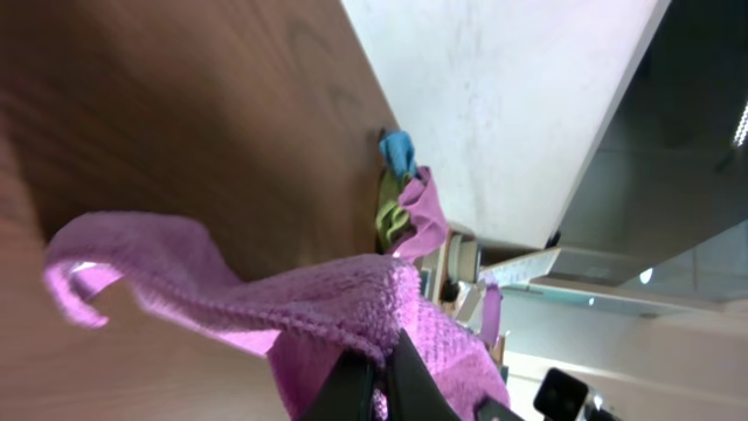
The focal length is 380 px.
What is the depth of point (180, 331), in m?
0.279
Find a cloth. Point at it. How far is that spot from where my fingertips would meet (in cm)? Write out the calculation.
Where the fingertips would meet: at (372, 346), depth: about 9.5 cm
Cloth: at (395, 145), depth: about 63.6 cm
Forward = object depth - fingertip depth = 63.6 - 9.5 = 54.1 cm
Right of the fingertips: about 3.3 cm
Down from the fingertips: about -14.4 cm
Total distance = sqrt(forward^2 + right^2 + down^2) = sqrt(54.1^2 + 3.3^2 + (-14.4)^2) = 56.1 cm
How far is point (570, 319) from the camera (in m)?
3.013
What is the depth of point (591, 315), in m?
2.973
